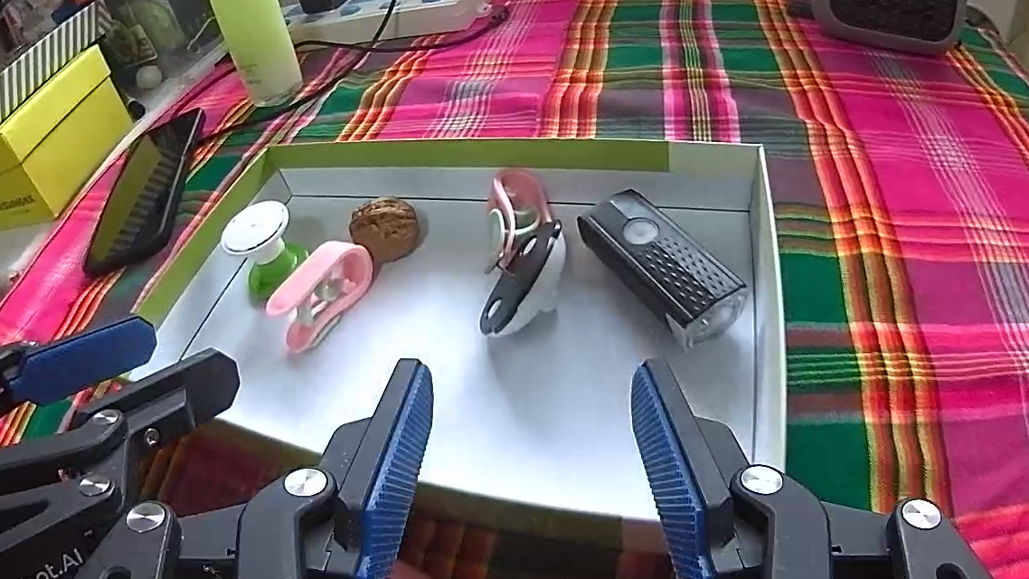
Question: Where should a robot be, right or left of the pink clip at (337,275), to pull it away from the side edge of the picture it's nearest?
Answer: Right

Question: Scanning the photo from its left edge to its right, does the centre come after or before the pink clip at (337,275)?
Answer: After

